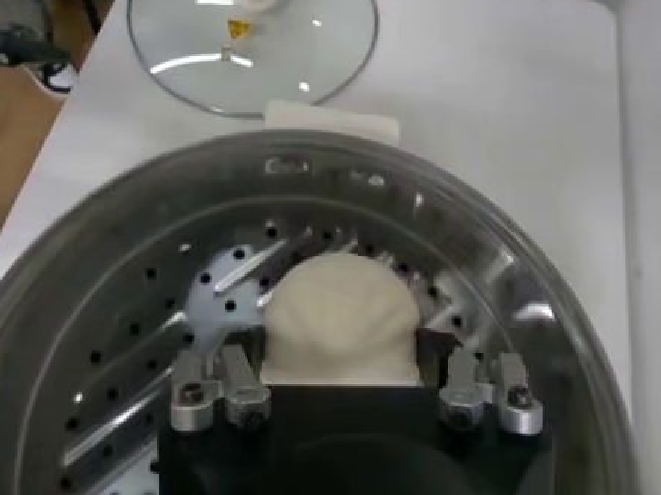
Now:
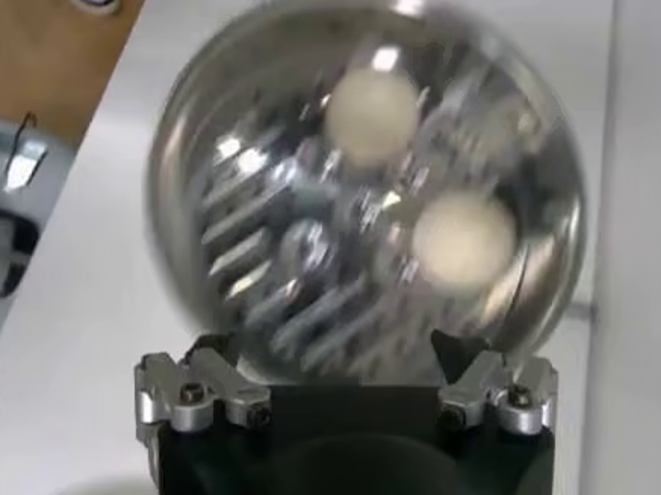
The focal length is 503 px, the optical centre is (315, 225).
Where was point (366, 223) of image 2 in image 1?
hidden
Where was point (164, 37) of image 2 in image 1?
[80, 156]
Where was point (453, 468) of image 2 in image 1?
on the gripper
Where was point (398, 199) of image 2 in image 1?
hidden
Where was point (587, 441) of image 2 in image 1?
out of view
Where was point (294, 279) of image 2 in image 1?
out of view
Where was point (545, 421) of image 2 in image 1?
on the gripper
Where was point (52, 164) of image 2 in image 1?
out of view
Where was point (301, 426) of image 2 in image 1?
on the gripper
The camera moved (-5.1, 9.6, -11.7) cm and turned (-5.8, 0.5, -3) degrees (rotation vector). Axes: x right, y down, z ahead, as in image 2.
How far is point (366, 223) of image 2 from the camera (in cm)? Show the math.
Match in image 1: hidden, so can't triangulate
Estimated depth ≈ 39.5 cm
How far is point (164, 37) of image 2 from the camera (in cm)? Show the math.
Match in image 1: (80, 156)
Lens distortion: small
With the camera's turn undone = (80, 156) rotated by (5.8, -0.5, 3) degrees = (75, 90)
Parallax in x = 75 − 164 = -89 px
Pixels from centre = 75 − 315 = -240 px
Depth = (focal length × move right − pixels from centre × move ahead) ÷ parallax = (503 × (-5.1) − (-240) × (-11.7)) ÷ (-89) = (-2565.3 − 2808) ÷ (-89) = -5373.3 ÷ (-89) = 60.4 cm
